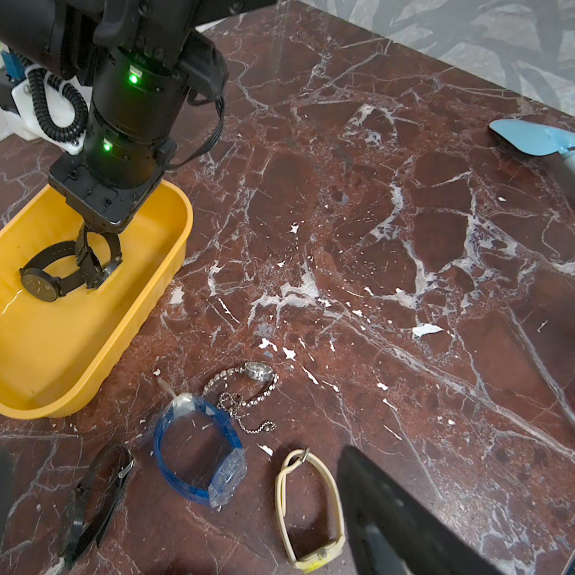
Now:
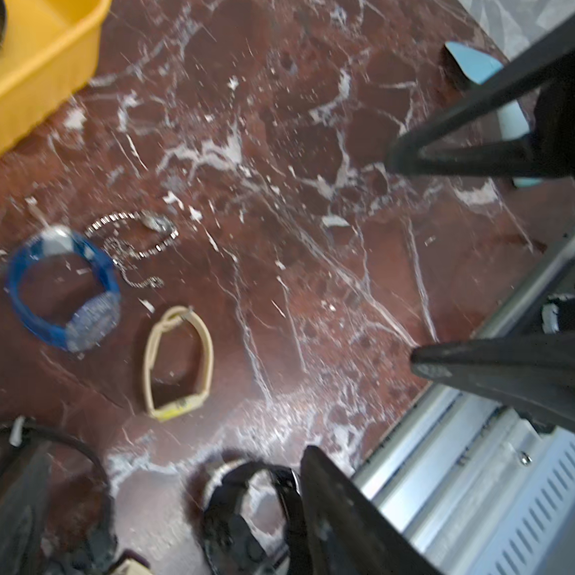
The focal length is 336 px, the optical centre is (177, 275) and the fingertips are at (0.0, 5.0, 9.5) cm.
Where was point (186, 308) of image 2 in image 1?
[303, 451]
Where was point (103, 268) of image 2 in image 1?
[225, 425]
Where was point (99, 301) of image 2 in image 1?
[230, 461]
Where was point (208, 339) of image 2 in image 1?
[330, 478]
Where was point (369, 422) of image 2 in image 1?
[538, 553]
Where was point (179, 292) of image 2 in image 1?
[292, 432]
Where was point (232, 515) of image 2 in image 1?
out of view
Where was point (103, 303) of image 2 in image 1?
[233, 462]
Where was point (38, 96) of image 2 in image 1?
[156, 292]
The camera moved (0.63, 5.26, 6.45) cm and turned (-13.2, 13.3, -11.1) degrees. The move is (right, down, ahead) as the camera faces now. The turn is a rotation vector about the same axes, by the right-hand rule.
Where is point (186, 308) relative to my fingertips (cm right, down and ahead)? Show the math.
Same point in image 1: (303, 451)
Lens distortion: small, but non-square pixels can throw off triangulation
Depth ≈ 23.7 cm
Right of the camera = (x - centre x) × depth / focal length = (186 - 177) × 23.7 / 336 = 0.6 cm
Down from the camera = (y - centre y) × depth / focal length = (308 - 275) × 23.7 / 336 = 2.3 cm
From the fingertips = (right, down, depth) - fingertips = (0.6, 2.3, 23.7) - (0.0, 5.0, 9.5) = (0.6, -2.7, 14.2) cm
Between the fingers? no
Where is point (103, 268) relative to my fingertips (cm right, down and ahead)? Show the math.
Same point in image 1: (225, 425)
Lens distortion: small, but non-square pixels can throw off triangulation
Depth ≈ 22.5 cm
Right of the camera = (x - centre x) × depth / focal length = (103 - 177) × 22.5 / 336 = -5.0 cm
Down from the camera = (y - centre y) × depth / focal length = (268 - 275) × 22.5 / 336 = -0.5 cm
From the fingertips = (right, down, depth) - fingertips = (-5.0, -0.5, 22.5) - (0.0, 5.0, 9.5) = (-5.0, -5.5, 13.0) cm
Between the fingers? no
